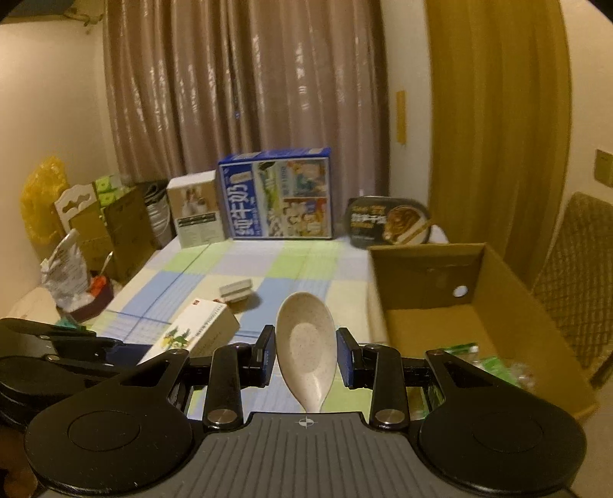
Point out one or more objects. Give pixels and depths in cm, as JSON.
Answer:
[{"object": "open cardboard box", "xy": [494, 313], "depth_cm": 39.1}, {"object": "pale spoon", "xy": [305, 344], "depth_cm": 14.2}]

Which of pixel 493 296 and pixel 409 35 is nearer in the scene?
pixel 493 296

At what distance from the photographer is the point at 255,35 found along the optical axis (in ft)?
3.829

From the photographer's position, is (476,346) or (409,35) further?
(409,35)

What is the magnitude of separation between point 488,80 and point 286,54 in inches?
44.51

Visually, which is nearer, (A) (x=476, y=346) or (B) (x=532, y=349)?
(B) (x=532, y=349)

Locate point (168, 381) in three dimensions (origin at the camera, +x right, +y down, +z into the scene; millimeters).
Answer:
(-38, 32, 68)

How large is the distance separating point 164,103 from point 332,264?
1530 millimetres

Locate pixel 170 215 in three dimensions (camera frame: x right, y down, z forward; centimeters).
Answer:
(-85.8, -30.9, 165.6)

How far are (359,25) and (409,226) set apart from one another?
1.234 metres

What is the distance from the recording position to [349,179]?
1.549m

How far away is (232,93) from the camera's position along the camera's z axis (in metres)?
1.342

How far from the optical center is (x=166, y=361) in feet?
0.265

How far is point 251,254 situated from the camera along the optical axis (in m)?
0.713

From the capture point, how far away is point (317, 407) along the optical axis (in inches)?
4.91

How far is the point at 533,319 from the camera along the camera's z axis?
279mm

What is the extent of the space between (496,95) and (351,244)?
60.1 cm

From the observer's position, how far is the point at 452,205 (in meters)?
0.742
